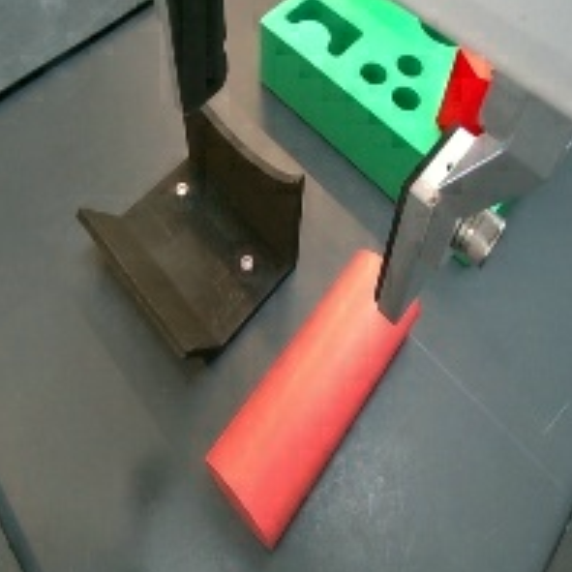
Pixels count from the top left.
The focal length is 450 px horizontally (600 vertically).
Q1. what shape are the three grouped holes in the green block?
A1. They look round.

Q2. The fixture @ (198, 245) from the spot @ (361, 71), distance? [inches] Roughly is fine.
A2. about 7 inches

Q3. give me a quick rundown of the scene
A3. A long red piece lies on a dark grey surface, with a metal gripper finger at its upper end. To its left is a black bracket with two screws, and behind them is a green block with cutouts and a smaller red piece next to it.

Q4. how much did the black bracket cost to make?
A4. Can't tell the cost of the black bracket from a photo.

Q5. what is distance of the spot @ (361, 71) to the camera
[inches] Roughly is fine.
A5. about 15 inches

